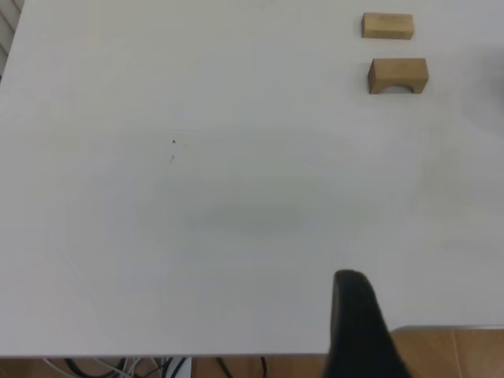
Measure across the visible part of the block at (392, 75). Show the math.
Actual span ≈ 6.7 cm
Edges: (368, 75), (428, 75)
Apparent span = 428 - 368 = 60 px
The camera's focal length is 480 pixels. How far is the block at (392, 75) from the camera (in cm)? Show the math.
Depth = focal length × actual span / apparent span = 480 × 6.7 / 60 = 53.6 cm
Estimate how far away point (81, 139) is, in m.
0.56
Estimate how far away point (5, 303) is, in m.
0.48
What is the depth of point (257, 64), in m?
0.60
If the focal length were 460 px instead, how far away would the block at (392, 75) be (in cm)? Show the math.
Depth = focal length × actual span / apparent span = 460 × 6.7 / 60 = 51.4 cm
